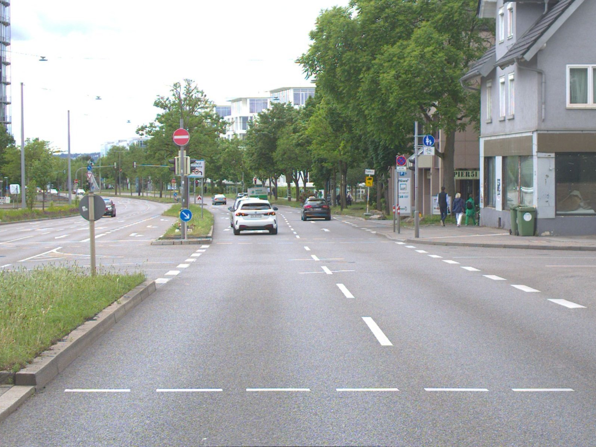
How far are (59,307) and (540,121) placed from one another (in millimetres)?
33271

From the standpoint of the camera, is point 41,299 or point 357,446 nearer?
point 357,446

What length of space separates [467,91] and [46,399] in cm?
5299

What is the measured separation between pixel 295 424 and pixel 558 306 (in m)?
10.4

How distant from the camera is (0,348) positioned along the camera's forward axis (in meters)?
10.4

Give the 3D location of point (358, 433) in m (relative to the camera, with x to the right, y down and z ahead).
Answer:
(0.40, 1.37, 8.41)

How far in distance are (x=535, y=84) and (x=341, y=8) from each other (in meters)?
20.6

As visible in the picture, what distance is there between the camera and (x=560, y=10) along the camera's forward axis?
152 ft

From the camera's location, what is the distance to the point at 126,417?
29.1 ft

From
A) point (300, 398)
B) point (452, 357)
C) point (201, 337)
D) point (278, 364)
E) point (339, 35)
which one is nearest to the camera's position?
point (300, 398)

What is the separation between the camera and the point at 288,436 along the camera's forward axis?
27.1 feet

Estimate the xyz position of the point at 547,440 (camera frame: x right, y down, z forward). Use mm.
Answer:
(1594, 1379, 8192)

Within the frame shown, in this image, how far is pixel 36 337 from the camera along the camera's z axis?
1131 centimetres

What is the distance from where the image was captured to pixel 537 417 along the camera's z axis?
29.9 ft

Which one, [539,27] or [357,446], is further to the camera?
[539,27]

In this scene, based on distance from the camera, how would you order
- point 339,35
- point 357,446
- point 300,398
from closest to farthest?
point 357,446 < point 300,398 < point 339,35

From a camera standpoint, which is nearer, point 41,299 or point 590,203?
point 41,299

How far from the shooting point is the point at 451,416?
9.01m

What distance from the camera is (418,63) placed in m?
57.9

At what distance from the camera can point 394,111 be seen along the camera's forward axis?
199ft

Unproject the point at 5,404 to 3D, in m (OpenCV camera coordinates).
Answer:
(-2.09, 1.29, 9.11)

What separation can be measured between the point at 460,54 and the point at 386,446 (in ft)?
171

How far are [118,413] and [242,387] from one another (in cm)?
145
